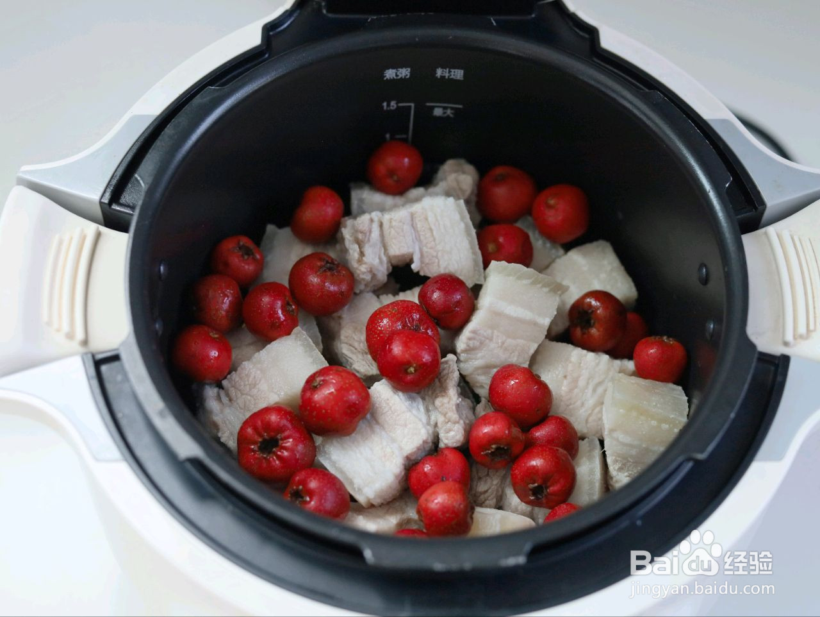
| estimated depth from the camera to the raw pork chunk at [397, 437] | 45 centimetres. |
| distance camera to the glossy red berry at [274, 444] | 43 centimetres. |
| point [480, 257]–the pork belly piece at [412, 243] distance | 3 centimetres. |
